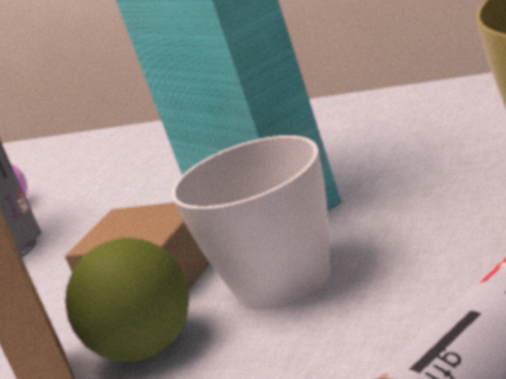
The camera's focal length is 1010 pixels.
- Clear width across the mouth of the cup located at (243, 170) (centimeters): 8.0 centimeters
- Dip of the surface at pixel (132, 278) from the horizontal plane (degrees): 50 deg
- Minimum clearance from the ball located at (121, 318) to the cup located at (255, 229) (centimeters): 1.5 centimeters
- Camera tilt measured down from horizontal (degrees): 22 deg
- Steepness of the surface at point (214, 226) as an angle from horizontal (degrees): 83 deg
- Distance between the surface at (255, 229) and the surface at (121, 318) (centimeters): 8.2 centimeters
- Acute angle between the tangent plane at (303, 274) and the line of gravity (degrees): 14 deg
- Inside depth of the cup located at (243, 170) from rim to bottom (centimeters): 6.9 centimeters
